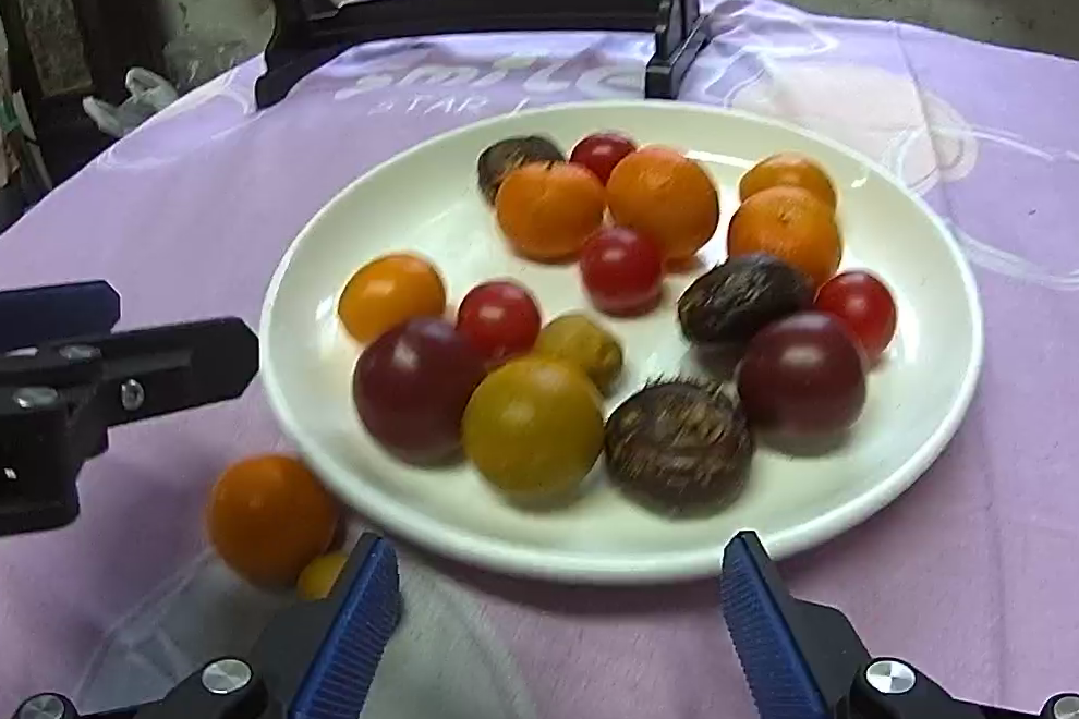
Which horizontal direction in the frame leads the orange fruit at pixel <657, 191> to the white plate at pixel <422, 200>?
[a] left
[b] right
[a]
Would you say the orange fruit at pixel <657, 191> is wider than 3 inches?
[a] Yes
[b] No
[b]
